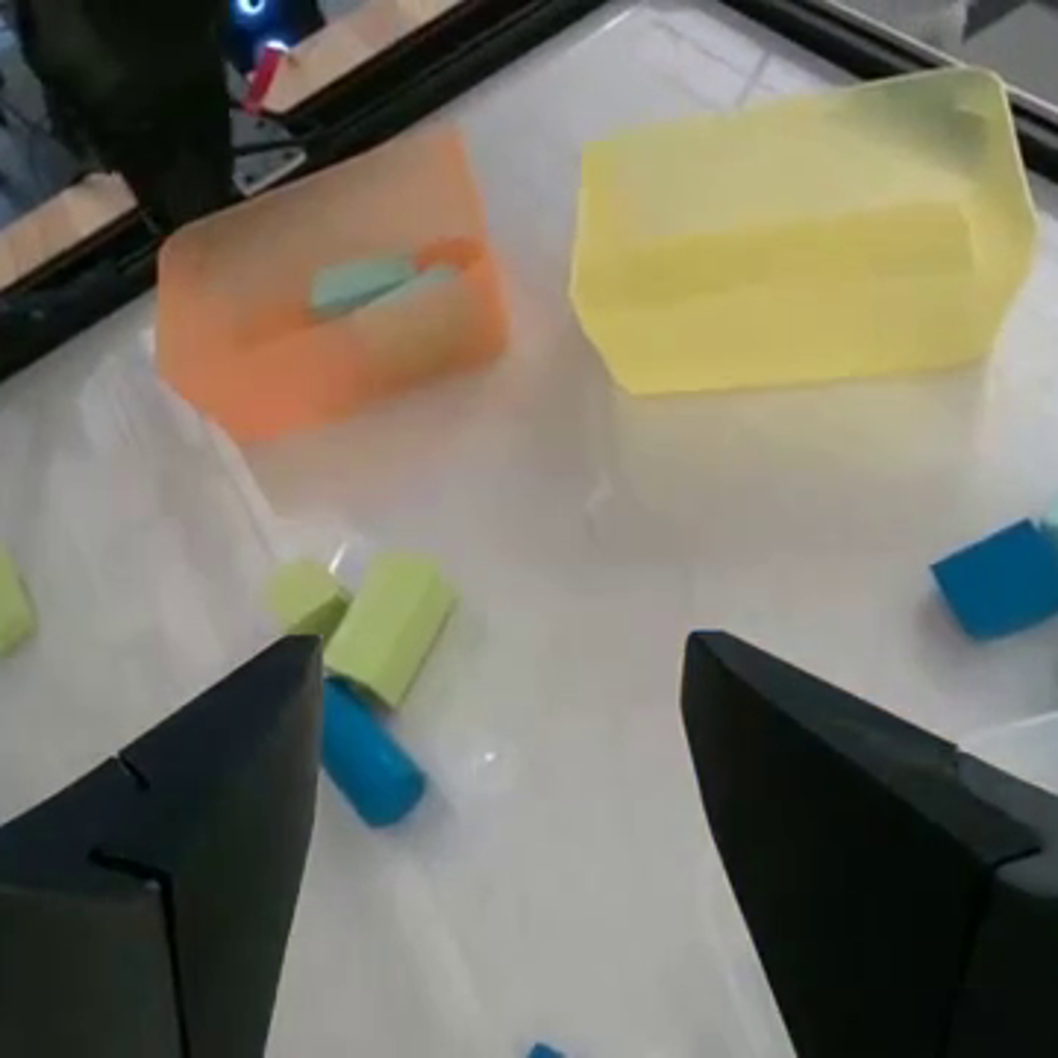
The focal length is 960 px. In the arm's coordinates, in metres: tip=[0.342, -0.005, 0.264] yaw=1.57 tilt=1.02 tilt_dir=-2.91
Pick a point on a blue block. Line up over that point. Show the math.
Blue block: pixel (1006, 586)
Going straight down, the gripper lands at: (760, 1024)
Gap right in the picture ≈ 0.114 m
Gap up in the picture ≈ 0.134 m
Picture right, in the arm's axes = (cos(yaw), sin(yaw)) = (cos(1.57), sin(1.57)) = (0.001, 1.000)
Picture up, in the arm's axes = (-sin(yaw), cos(yaw)) = (-1.000, 0.001)
Move = gap right × picture right + gap up × picture up = 0.114 × (0.001, 1.000) + 0.134 × (-1.000, 0.001) = (-0.134, 0.114) m
New position = tip + move = (0.342, -0.005) + (-0.134, 0.114) = (0.208, 0.109) m
Length of the move = √((-0.134)² + 0.114²) = 0.176 m
Lined up before moving (within 0.02 m)? 0.176 ≥ 0.02, so no
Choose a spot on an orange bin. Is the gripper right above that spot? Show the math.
Orange bin: pixel (274, 368)
Going straight down, the gripper lands at: (760, 1024)
Gap right in the picture ≈ -0.180 m
Gap up in the picture ≈ 0.305 m
Picture right, in the arm's axes = (cos(yaw), sin(yaw)) = (cos(1.57), sin(1.57)) = (0.001, 1.000)
Picture up, in the arm's axes = (-sin(yaw), cos(yaw)) = (-1.000, 0.001)
Move = gap right × picture right + gap up × picture up = -0.180 × (0.001, 1.000) + 0.305 × (-1.000, 0.001) = (-0.305, -0.180) m
New position = tip + move = (0.342, -0.005) + (-0.305, -0.180) = (0.037, -0.185) m
Length of the move = √((-0.305)² + (-0.180)²) = 0.354 m
Lined up (within 0.02 m)? 0.354 ≥ 0.02, so no
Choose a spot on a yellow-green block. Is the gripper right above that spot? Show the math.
Yellow-green block: pixel (386, 636)
Going straight down, the gripper lands at: (760, 1024)
Gap right in the picture ≈ -0.124 m
Gap up in the picture ≈ 0.152 m
Picture right, in the arm's axes = (cos(yaw), sin(yaw)) = (cos(1.57), sin(1.57)) = (0.001, 1.000)
Picture up, in the arm's axes = (-sin(yaw), cos(yaw)) = (-1.000, 0.001)
Move = gap right × picture right + gap up × picture up = -0.124 × (0.001, 1.000) + 0.152 × (-1.000, 0.001) = (-0.152, -0.124) m
New position = tip + move = (0.342, -0.005) + (-0.152, -0.124) = (0.190, -0.129) m
Length of the move = √((-0.152)² + (-0.124)²) = 0.196 m
Lined up (within 0.02 m)? 0.196 ≥ 0.02, so no
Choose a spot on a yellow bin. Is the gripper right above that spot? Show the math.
Yellow bin: pixel (803, 251)
Going straight down, the gripper lands at: (760, 1024)
Gap right in the picture ≈ 0.087 m
Gap up in the picture ≈ 0.346 m
Picture right, in the arm's axes = (cos(yaw), sin(yaw)) = (cos(1.57), sin(1.57)) = (0.001, 1.000)
Picture up, in the arm's axes = (-sin(yaw), cos(yaw)) = (-1.000, 0.001)
Move = gap right × picture right + gap up × picture up = 0.087 × (0.001, 1.000) + 0.346 × (-1.000, 0.001) = (-0.346, 0.087) m
New position = tip + move = (0.342, -0.005) + (-0.346, 0.087) = (-0.004, 0.082) m
Length of the move = √((-0.346)² + 0.087²) = 0.357 m
Lined up (within 0.02 m)? 0.357 ≥ 0.02, so no
